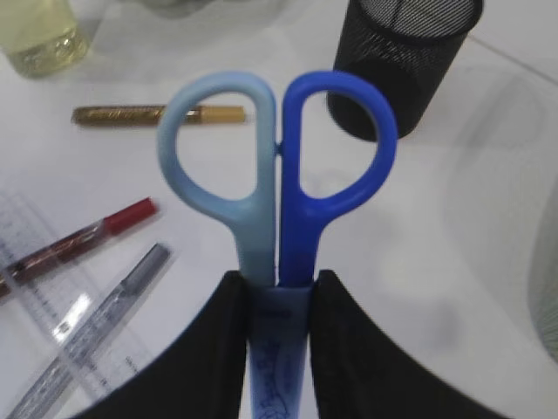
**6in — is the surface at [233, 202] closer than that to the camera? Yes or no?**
yes

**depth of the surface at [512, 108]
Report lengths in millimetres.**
Roughly 361mm.

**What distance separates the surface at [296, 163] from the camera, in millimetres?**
I'd say 100mm.

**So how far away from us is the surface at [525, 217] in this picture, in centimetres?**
The surface at [525, 217] sits about 31.2cm away.

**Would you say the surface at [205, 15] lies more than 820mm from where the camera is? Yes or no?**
no

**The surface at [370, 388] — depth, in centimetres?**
Depth: 6.6cm.

